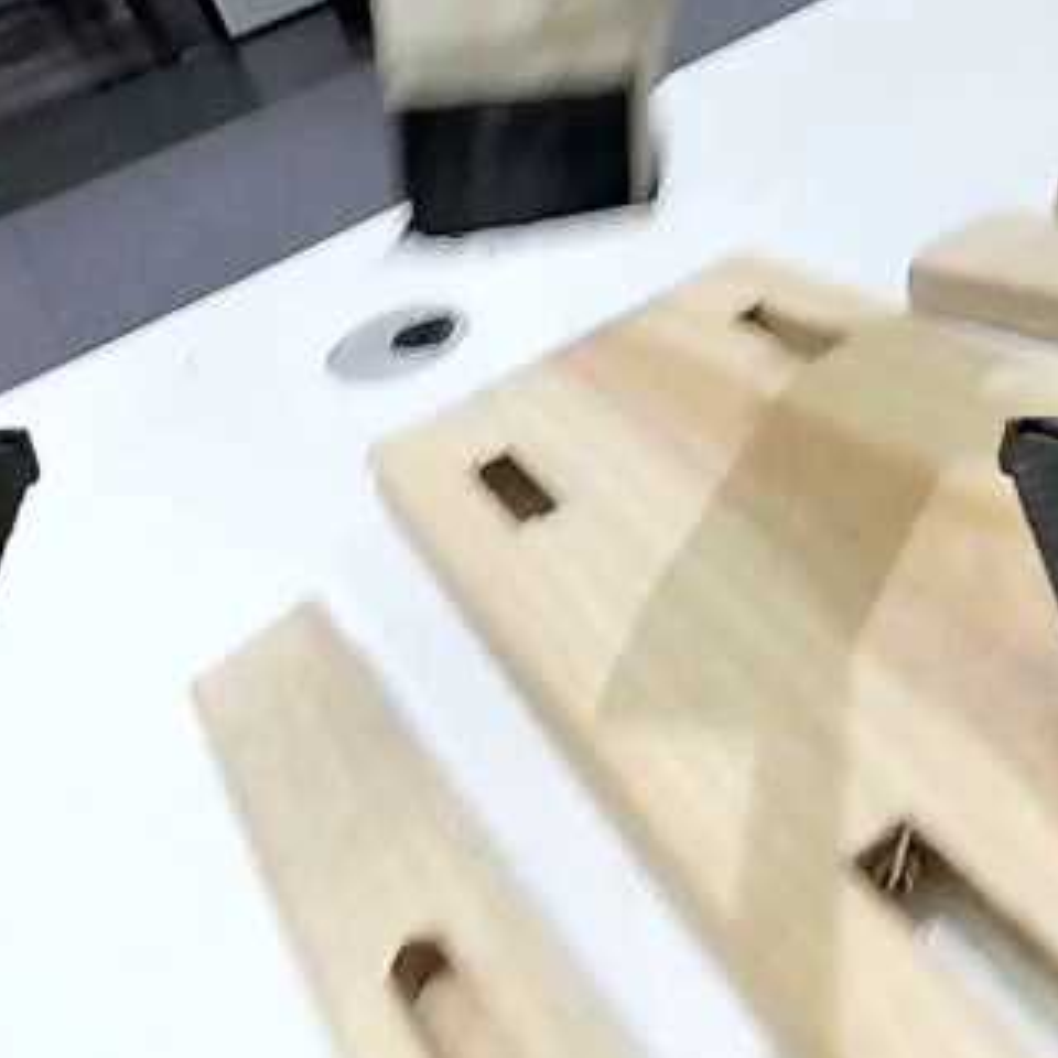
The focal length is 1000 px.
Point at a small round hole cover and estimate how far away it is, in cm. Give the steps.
Location: (408, 338)
Endpoints: (327, 361), (469, 326)
Span in the image = sqrt((469 - 327)**2 + (361 - 326)**2) = 146 px
True span ~ 5.8 cm
Distance = focal length * true span / span in the image = 1000 * 5.8 / 146 = 39.7 cm
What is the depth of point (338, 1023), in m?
0.167
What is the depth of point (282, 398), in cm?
38.3
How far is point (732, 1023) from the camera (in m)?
0.160
